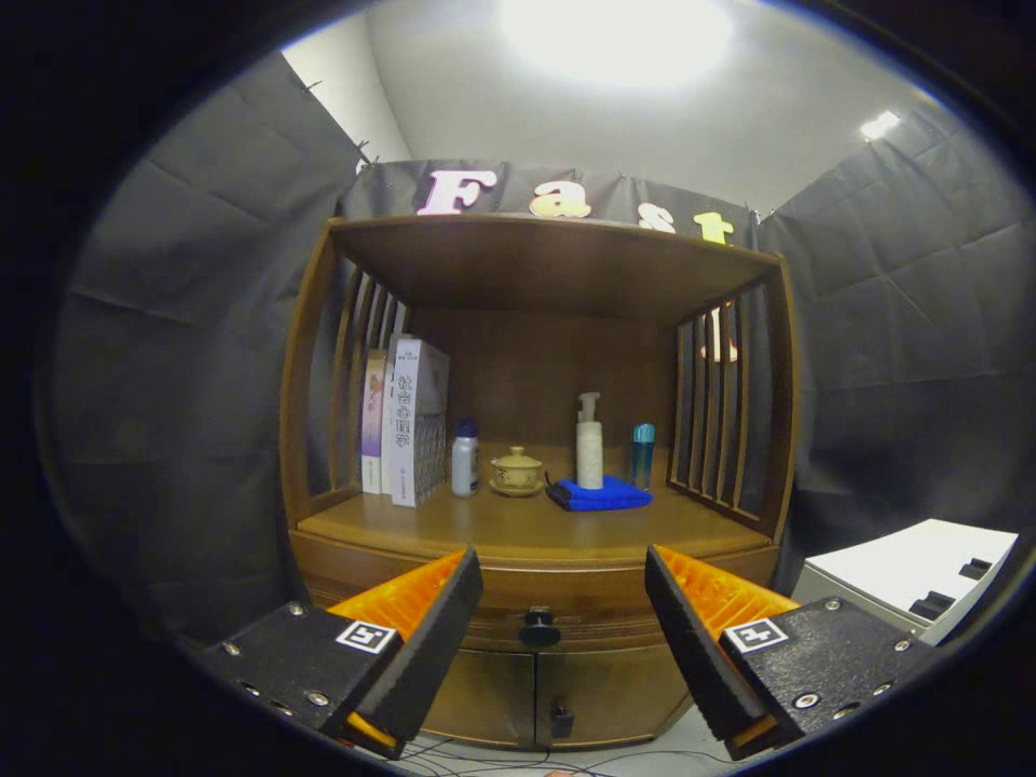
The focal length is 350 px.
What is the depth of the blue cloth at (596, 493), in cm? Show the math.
Physical span ≈ 13.2 cm
Opposite edges: (551, 498), (638, 489)
Apparent span = √((638 - 551)² + (498 - 489)²) = 87 px
Distance from the camera = focal length · physical span / apparent span = 350 · 13.2 / 87 = 53.1 cm
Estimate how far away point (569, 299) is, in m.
0.575
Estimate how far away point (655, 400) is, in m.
0.683
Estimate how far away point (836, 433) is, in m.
0.873
